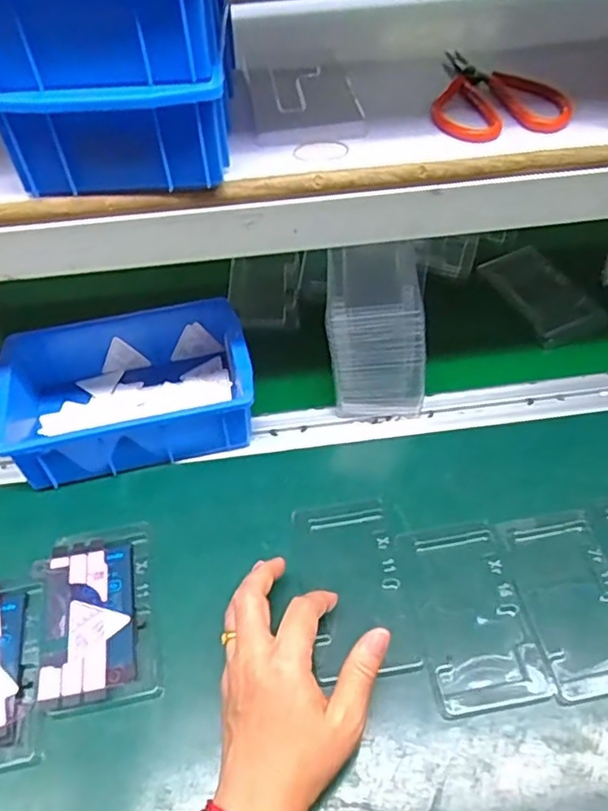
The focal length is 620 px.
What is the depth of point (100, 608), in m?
0.439
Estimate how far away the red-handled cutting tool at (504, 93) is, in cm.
43.6
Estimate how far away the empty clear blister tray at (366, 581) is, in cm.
45.2
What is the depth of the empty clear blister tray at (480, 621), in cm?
43.6
